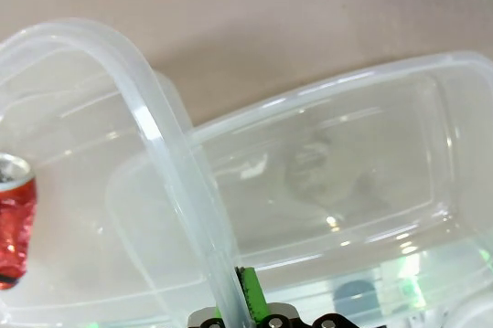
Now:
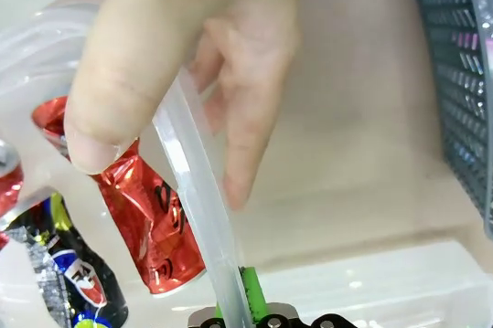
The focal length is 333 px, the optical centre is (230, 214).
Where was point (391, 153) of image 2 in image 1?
out of view
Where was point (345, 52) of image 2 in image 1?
out of view
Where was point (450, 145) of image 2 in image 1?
out of view
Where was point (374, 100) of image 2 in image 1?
out of view
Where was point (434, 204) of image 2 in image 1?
[380, 19]
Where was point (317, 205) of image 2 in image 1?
[227, 34]
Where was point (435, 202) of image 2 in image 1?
[381, 16]
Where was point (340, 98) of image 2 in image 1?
out of view
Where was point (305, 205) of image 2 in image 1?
[212, 37]
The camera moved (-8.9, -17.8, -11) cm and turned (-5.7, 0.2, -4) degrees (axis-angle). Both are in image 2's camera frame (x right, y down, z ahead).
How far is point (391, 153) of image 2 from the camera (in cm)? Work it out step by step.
Same point in image 1: out of view, so can't triangulate
Depth by eye ≈ 31.6 cm
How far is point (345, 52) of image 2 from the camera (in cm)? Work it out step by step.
Same point in image 1: out of view, so can't triangulate
Depth by eye ≈ 27.3 cm
